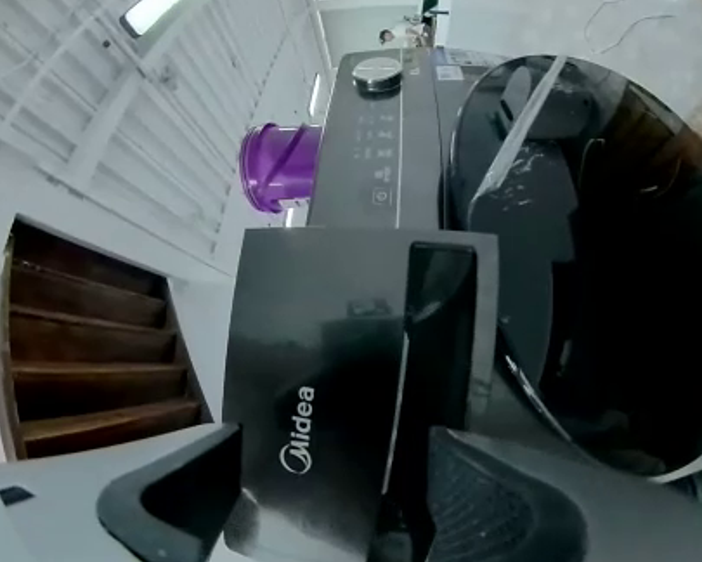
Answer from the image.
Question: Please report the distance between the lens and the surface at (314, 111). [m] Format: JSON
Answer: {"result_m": 4.167}

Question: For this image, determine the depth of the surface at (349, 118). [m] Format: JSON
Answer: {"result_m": 0.302}

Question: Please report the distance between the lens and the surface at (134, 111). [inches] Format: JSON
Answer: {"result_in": 56.7}

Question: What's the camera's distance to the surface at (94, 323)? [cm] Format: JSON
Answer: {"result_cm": 105.1}

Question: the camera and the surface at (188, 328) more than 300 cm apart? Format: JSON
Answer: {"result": false}

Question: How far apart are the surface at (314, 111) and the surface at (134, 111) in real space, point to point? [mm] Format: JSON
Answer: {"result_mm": 3321}

